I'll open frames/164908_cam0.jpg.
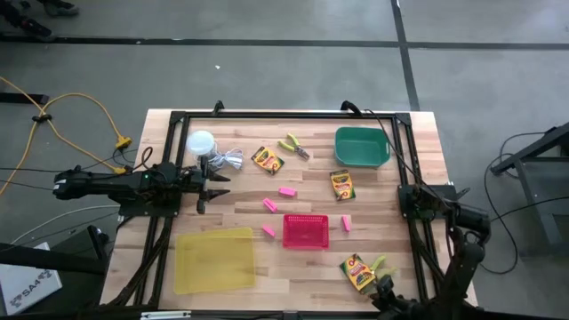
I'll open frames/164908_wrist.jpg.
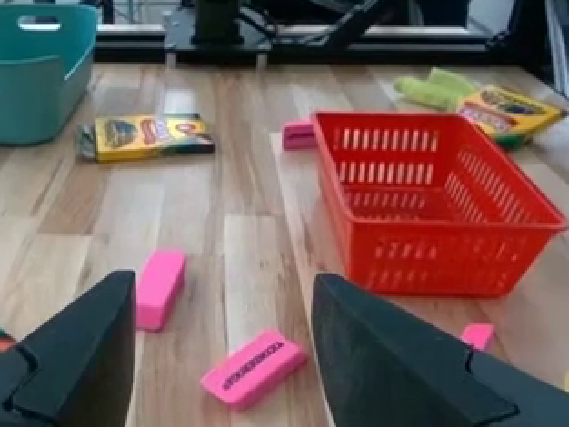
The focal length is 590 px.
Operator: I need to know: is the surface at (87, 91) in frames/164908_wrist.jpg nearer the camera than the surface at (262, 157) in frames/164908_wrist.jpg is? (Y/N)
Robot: N
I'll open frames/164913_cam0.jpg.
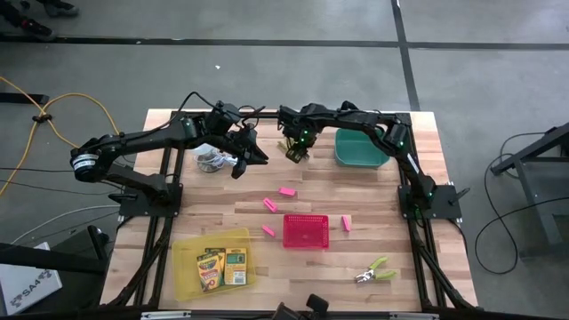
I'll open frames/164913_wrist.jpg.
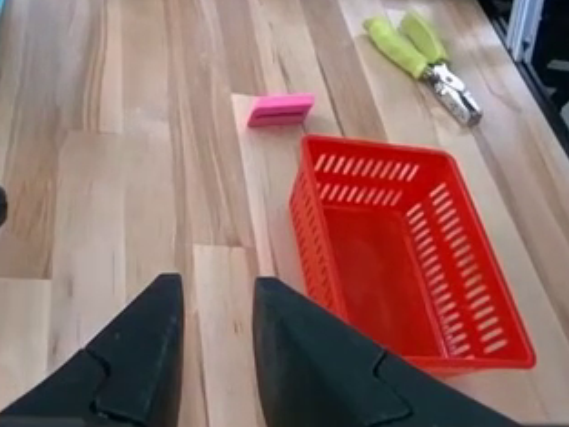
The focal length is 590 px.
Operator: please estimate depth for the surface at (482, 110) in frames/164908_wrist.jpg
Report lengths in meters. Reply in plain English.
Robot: The camera is separated from the surface at (482, 110) in frames/164908_wrist.jpg by 0.624 m.
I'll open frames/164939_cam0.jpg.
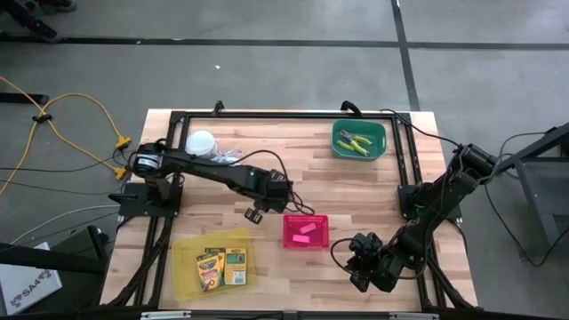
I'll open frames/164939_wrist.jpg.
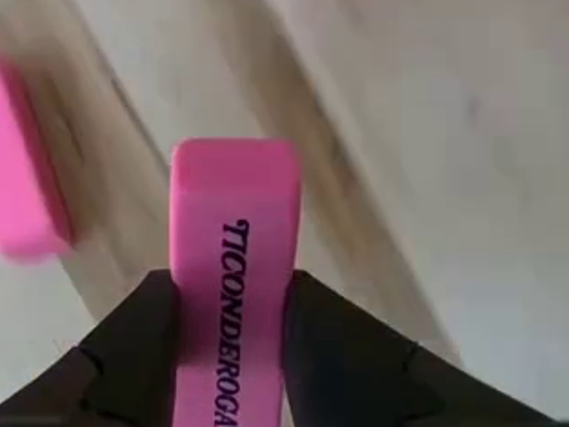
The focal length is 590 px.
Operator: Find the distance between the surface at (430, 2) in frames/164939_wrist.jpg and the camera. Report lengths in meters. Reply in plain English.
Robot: Relative to the camera, the surface at (430, 2) in frames/164939_wrist.jpg sits at a depth of 0.149 m.
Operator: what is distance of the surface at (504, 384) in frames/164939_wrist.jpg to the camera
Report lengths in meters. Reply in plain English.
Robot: The distance from the camera to the surface at (504, 384) in frames/164939_wrist.jpg is 0.169 m.
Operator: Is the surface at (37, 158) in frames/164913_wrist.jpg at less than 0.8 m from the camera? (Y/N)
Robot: Y
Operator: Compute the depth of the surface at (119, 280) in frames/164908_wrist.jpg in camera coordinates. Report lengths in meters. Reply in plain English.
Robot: Measured from the camera, the surface at (119, 280) in frames/164908_wrist.jpg is 0.099 m away.
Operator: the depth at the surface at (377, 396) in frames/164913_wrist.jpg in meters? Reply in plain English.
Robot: The estimated depth of the surface at (377, 396) in frames/164913_wrist.jpg from the camera is 0.066 m.
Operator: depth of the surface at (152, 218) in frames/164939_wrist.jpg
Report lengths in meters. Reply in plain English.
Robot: The scene depth at the surface at (152, 218) in frames/164939_wrist.jpg is 0.163 m.
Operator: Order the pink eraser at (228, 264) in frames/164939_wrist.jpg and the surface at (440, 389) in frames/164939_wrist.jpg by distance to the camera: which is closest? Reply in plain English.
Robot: When the pink eraser at (228, 264) in frames/164939_wrist.jpg and the surface at (440, 389) in frames/164939_wrist.jpg are compared by distance to the camera, the closer is the surface at (440, 389) in frames/164939_wrist.jpg.
